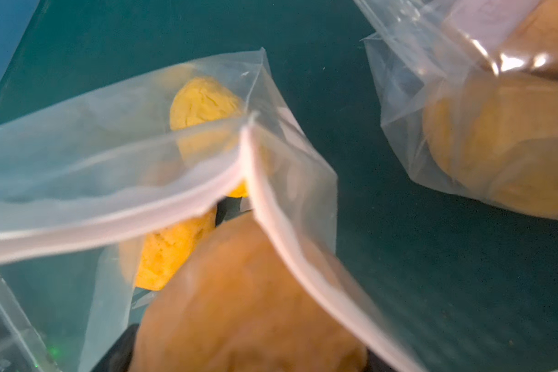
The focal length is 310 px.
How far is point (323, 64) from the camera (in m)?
0.236
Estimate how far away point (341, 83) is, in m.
0.229
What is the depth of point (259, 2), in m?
0.265
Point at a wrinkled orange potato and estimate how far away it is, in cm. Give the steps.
Position in the image: (532, 139)
Endpoints: (526, 212), (549, 80)
Apparent size = √((549 − 526)² + (212 − 80)²) = 134 px
Real size ≈ 6.0 cm
Distance = focal length × real size ÷ apparent size = 310 × 6.0 ÷ 134 = 13.9 cm
